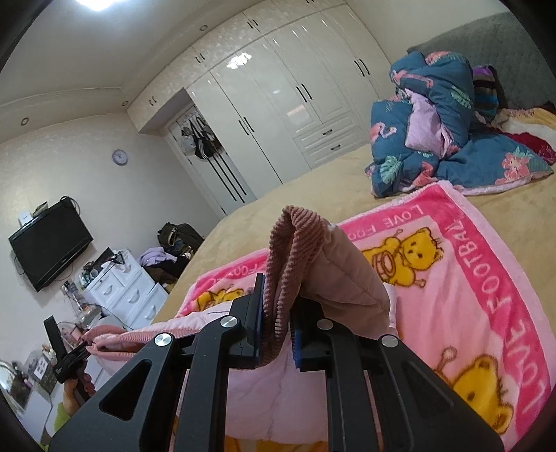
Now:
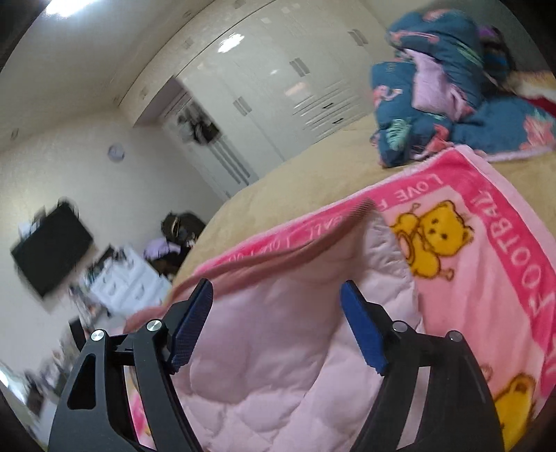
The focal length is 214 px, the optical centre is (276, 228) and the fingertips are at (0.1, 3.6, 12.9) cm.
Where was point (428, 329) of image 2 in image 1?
[404, 322]
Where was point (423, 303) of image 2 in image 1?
[400, 304]
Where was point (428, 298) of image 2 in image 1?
[404, 300]
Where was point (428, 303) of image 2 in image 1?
[404, 304]
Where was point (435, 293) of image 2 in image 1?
[410, 297]
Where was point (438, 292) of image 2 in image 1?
[412, 296]
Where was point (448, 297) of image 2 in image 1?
[420, 300]
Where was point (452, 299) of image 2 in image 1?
[424, 301]
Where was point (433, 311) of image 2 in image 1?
[408, 309]
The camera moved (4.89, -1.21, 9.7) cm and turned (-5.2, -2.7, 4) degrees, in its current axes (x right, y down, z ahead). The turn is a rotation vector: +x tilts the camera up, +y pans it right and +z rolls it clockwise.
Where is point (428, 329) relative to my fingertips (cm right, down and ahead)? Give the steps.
In image 1: (404, 322)
Lens distortion: too large to triangulate
Depth by eye ≈ 20.9 cm
Right of the camera ≈ 20.7 cm
Down from the camera ≈ 13.7 cm
From the fingertips = (right, down, depth) - fingertips = (20.7, 13.7, 20.9) - (0.1, 3.6, 12.9) = (20.6, 10.1, 8.0) cm
Would closing now pinch that exact spot? no
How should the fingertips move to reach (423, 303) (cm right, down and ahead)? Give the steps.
In image 1: (400, 304)
Lens distortion: too large to triangulate
Depth by eye ≈ 24.6 cm
Right of the camera ≈ 21.8 cm
Down from the camera ≈ 11.0 cm
From the fingertips = (right, down, depth) - fingertips = (21.8, 11.0, 24.6) - (0.1, 3.6, 12.9) = (21.7, 7.4, 11.7) cm
Would closing now pinch that exact spot? no
